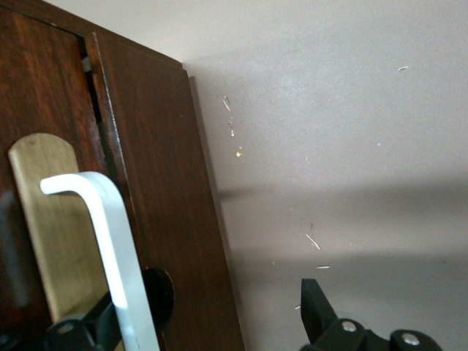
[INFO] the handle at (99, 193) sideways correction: Left by 4.7 centimetres.
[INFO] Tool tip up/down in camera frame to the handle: Up.
